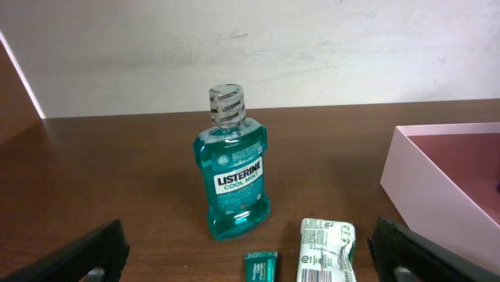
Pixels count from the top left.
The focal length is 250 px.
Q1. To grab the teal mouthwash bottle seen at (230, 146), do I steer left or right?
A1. Left

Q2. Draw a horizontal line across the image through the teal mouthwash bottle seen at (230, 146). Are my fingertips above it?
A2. No

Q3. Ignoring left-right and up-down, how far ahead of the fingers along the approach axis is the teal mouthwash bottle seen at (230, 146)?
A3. Roughly 14.1 cm

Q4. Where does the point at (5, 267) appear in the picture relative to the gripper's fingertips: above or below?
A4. Below

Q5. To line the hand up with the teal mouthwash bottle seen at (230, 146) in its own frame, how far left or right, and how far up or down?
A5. 1.9 cm left, 3.6 cm down

